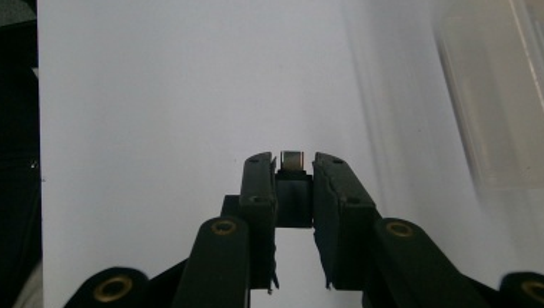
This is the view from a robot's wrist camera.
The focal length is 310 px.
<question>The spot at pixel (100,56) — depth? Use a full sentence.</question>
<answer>Looking through the camera, the spot at pixel (100,56) is about 0.218 meters away.</answer>
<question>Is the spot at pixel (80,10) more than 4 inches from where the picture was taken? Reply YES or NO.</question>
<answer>YES</answer>
